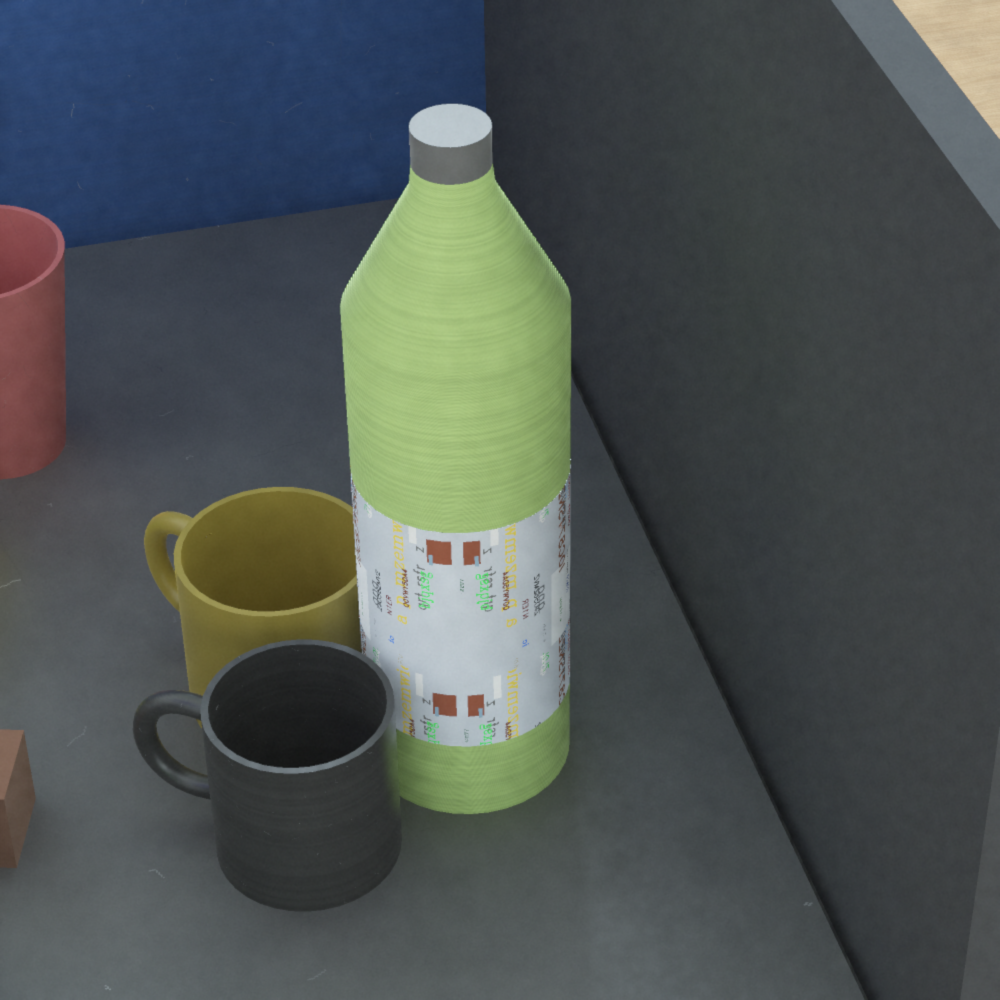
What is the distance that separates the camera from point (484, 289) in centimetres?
97.7

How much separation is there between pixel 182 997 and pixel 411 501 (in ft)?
0.715

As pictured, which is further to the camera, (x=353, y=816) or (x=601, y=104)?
(x=601, y=104)

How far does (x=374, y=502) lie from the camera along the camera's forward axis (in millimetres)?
1040

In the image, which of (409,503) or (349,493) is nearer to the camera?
(409,503)

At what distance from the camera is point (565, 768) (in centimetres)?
114.8

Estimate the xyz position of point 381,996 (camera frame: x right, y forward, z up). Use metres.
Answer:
(-0.047, 1.051, -0.196)

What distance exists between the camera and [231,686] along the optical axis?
1089 millimetres

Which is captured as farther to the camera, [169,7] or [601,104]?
[169,7]

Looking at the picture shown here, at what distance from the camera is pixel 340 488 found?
4.263ft

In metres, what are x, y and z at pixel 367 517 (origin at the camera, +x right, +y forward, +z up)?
(-0.052, 1.050, -0.007)

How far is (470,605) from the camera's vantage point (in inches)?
41.48

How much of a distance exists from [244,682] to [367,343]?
0.581 feet

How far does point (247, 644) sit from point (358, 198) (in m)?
0.458

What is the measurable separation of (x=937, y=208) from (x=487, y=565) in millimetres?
272

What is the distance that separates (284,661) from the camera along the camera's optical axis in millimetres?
1099

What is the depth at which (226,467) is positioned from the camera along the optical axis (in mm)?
1313

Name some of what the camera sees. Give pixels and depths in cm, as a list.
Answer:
- mug (292,812): 105.0 cm
